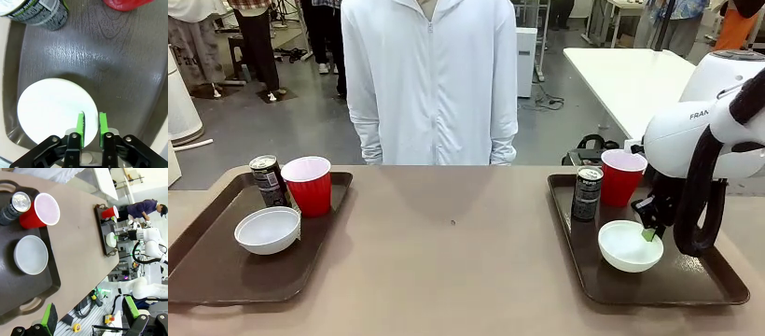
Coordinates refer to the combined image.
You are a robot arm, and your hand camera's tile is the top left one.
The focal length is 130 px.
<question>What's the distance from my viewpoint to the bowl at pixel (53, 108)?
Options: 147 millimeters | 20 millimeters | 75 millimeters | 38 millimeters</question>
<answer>147 millimeters</answer>
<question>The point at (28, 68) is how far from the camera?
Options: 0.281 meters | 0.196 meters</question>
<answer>0.196 meters</answer>
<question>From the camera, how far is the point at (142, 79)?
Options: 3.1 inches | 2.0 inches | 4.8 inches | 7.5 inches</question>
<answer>7.5 inches</answer>
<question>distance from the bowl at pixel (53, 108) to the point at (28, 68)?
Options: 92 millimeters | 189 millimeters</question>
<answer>92 millimeters</answer>
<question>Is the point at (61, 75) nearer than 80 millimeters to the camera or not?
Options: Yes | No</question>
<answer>No</answer>
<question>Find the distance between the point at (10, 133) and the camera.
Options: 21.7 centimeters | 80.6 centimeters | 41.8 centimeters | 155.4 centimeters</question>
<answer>21.7 centimeters</answer>
